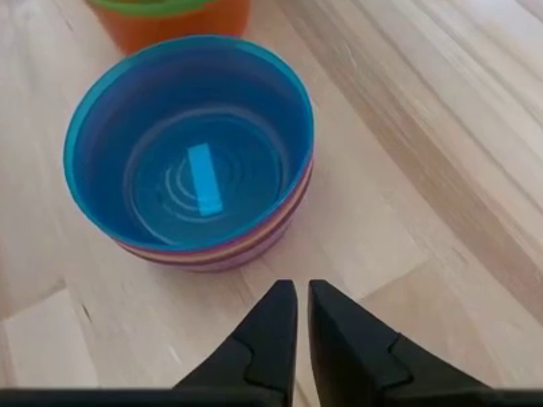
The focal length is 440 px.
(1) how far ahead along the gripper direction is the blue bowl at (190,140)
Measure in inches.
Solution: 6.1
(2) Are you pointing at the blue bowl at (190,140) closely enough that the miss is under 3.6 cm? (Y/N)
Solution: N
